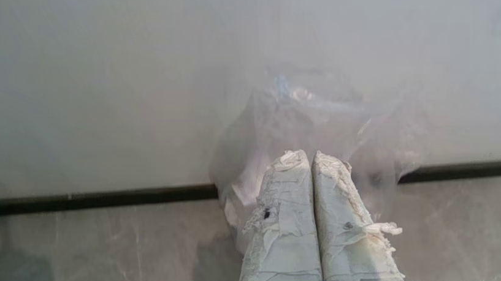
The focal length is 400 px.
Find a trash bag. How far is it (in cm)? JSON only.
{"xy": [307, 114], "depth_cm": 43.2}
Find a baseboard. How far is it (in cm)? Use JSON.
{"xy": [62, 202], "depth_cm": 80.9}
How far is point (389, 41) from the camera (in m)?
0.543
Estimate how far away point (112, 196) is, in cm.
81.1
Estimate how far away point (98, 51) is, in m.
0.517
